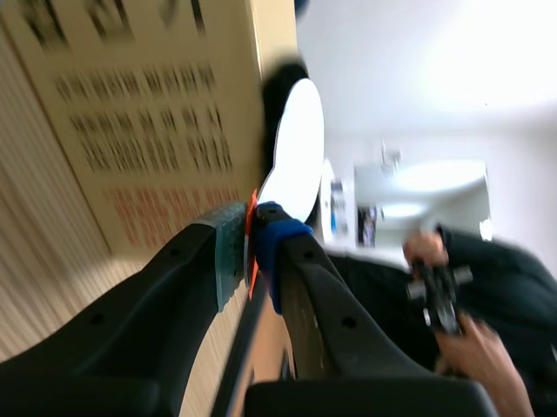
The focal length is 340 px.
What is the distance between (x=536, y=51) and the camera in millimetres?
1400

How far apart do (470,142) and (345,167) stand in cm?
83.3

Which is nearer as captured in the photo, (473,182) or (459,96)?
(459,96)

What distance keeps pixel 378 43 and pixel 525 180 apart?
1423 mm

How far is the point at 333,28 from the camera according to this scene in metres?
1.346

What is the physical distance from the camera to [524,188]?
2119 mm

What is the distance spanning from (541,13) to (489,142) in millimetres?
1092

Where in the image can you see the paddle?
[297,148]

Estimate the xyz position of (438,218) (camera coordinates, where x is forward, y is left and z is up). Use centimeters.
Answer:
(243.6, -110.9, -8.6)

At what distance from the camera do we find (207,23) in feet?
0.382

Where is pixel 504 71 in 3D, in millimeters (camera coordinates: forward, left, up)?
(1544, -1014, 622)

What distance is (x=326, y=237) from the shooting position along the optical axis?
87.83 inches

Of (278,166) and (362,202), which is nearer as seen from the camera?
(278,166)

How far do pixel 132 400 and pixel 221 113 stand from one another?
0.359 ft

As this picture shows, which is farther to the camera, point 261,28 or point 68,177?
point 68,177

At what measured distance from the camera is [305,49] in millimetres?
1483

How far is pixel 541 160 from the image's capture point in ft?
6.896

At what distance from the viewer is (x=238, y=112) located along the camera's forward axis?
132 millimetres

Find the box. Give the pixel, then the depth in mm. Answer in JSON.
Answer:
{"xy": [149, 113], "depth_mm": 140}
